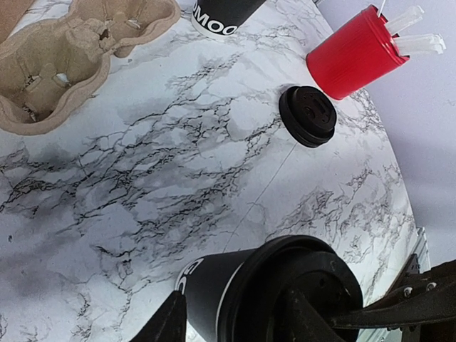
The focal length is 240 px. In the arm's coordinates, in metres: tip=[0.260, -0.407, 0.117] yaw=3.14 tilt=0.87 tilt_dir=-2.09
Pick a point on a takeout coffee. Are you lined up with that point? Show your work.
Takeout coffee: at (210, 288)
Where the gripper would land if lowered vertically: (234, 300)
Gap right in the picture ≈ -0.001 m
Gap up in the picture ≈ 0.003 m
Picture right, in the arm's axes = (cos(yaw), sin(yaw)) = (cos(3.14), sin(3.14)) = (-1.000, 0.002)
Picture up, in the arm's axes = (-sin(yaw), cos(yaw)) = (-0.002, -1.000)
Move = gap right × picture right + gap up × picture up = -0.001 × (-1.000, 0.002) + 0.003 × (-0.002, -1.000) = (0.001, -0.003) m
New position = tip + move = (0.260, -0.407) + (0.001, -0.003) = (0.261, -0.410) m
Distance to move = √(0.001² + (-0.003)²) = 0.003 m
Lined up (within 0.02 m)? 0.003 < 0.02, so yes
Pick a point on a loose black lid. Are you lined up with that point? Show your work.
Loose black lid: at (308, 116)
Where the gripper would land if lowered vertically: (234, 300)
Gap right in the picture ≈ 0.158 m
Gap up in the picture ≈ 0.177 m
Picture right, in the arm's axes = (cos(yaw), sin(yaw)) = (cos(3.14), sin(3.14)) = (-1.000, 0.002)
Picture up, in the arm's axes = (-sin(yaw), cos(yaw)) = (-0.002, -1.000)
Move = gap right × picture right + gap up × picture up = 0.158 × (-1.000, 0.002) + 0.177 × (-0.002, -1.000) = (-0.158, -0.177) m
New position = tip + move = (0.260, -0.407) + (-0.158, -0.177) = (0.102, -0.584) m
Distance to move = √((-0.158)² + (-0.177)²) = 0.237 m
Lined up (within 0.02 m)? 0.237 ≥ 0.02, so no
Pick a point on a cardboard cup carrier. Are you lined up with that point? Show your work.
Cardboard cup carrier: at (64, 57)
Where the gripper would land if lowered vertically: (234, 300)
Gap right in the picture ≈ -0.119 m
Gap up in the picture ≈ 0.173 m
Picture right, in the arm's axes = (cos(yaw), sin(yaw)) = (cos(3.14), sin(3.14)) = (-1.000, 0.002)
Picture up, in the arm's axes = (-sin(yaw), cos(yaw)) = (-0.002, -1.000)
Move = gap right × picture right + gap up × picture up = -0.119 × (-1.000, 0.002) + 0.173 × (-0.002, -1.000) = (0.119, -0.173) m
New position = tip + move = (0.260, -0.407) + (0.119, -0.173) = (0.379, -0.580) m
Distance to move = √(0.119² + (-0.173)²) = 0.210 m
Lined up (within 0.02 m)? 0.210 ≥ 0.02, so no
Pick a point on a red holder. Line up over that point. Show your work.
Red holder: at (353, 53)
Where the gripper would land if lowered vertically: (234, 300)
Gap right in the picture ≈ 0.228 m
Gap up in the picture ≈ 0.285 m
Picture right, in the arm's axes = (cos(yaw), sin(yaw)) = (cos(3.14), sin(3.14)) = (-1.000, 0.002)
Picture up, in the arm's axes = (-sin(yaw), cos(yaw)) = (-0.002, -1.000)
Move = gap right × picture right + gap up × picture up = 0.228 × (-1.000, 0.002) + 0.285 × (-0.002, -1.000) = (-0.229, -0.285) m
New position = tip + move = (0.260, -0.407) + (-0.229, -0.285) = (0.031, -0.692) m
Distance to move = √((-0.229)² + (-0.285)²) = 0.366 m
Lined up before the move (within 0.02 m)? 0.366 ≥ 0.02, so no
